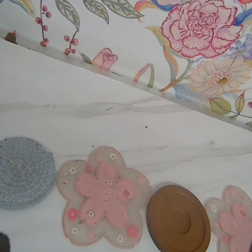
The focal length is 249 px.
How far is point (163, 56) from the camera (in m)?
0.566
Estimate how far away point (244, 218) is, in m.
0.453
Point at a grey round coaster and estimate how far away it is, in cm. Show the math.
Location: (15, 171)
Endpoints: (15, 136), (15, 210)
Apparent size = 210 - 136 = 74 px
Physical size ≈ 10.7 cm
Depth = focal length * physical size / apparent size = 249 * 10.7 / 74 = 36.0 cm
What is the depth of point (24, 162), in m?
0.377
